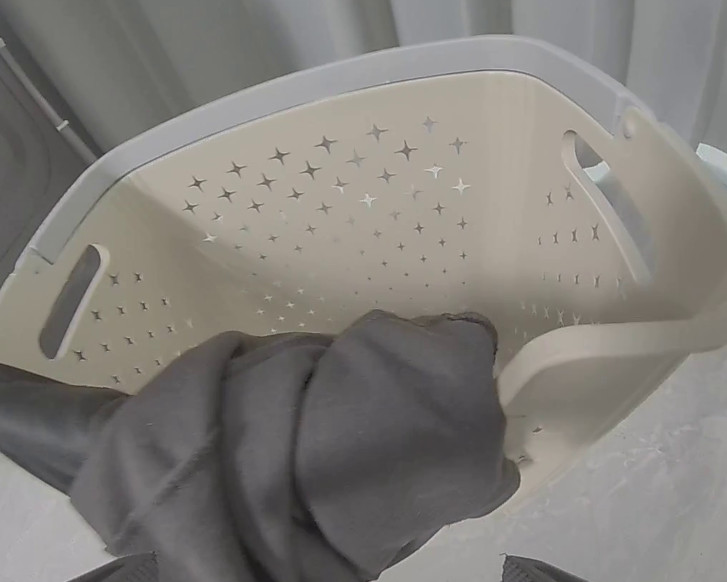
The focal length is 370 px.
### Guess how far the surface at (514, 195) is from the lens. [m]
Estimated at 0.300 m.

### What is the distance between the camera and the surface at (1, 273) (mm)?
The depth is 316 mm.

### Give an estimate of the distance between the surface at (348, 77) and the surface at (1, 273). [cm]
Straight line: 42.3 cm.

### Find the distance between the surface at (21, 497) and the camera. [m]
The surface at (21, 497) sits about 0.458 m away.

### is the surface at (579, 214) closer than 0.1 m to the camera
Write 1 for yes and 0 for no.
0

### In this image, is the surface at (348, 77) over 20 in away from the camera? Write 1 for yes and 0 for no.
0

